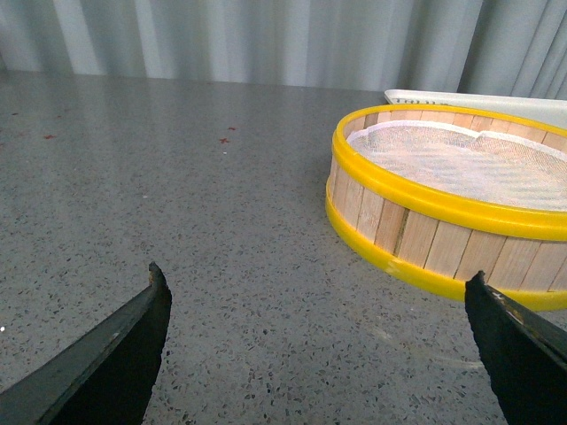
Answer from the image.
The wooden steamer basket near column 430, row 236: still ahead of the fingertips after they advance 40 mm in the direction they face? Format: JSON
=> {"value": true}
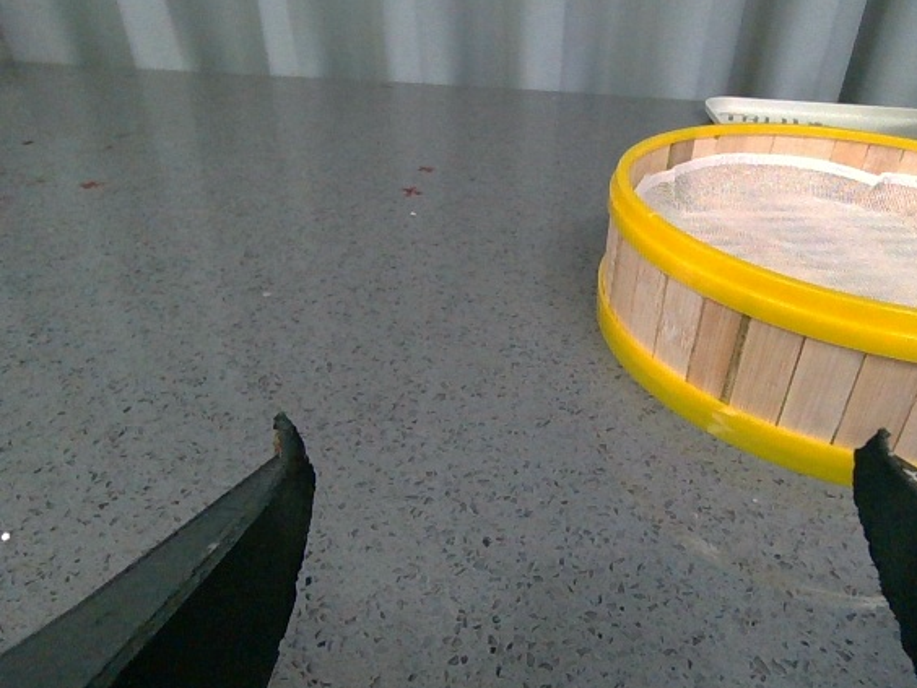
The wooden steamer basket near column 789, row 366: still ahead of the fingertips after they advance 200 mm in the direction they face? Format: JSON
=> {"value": false}
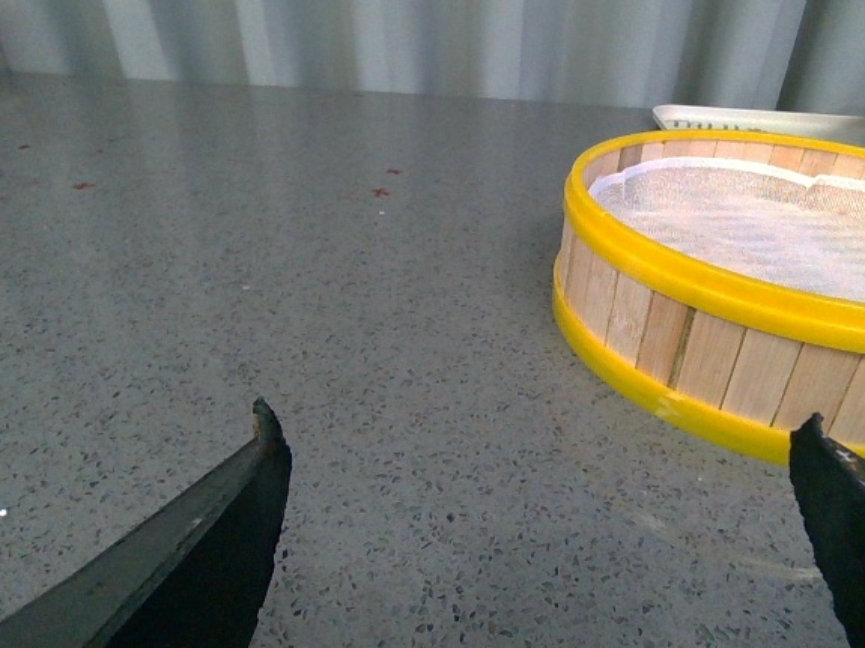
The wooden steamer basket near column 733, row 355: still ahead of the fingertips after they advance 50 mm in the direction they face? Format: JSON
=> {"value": true}
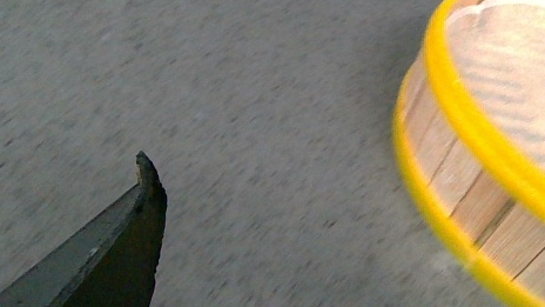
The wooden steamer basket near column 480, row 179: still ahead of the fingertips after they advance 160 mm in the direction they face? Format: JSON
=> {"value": false}
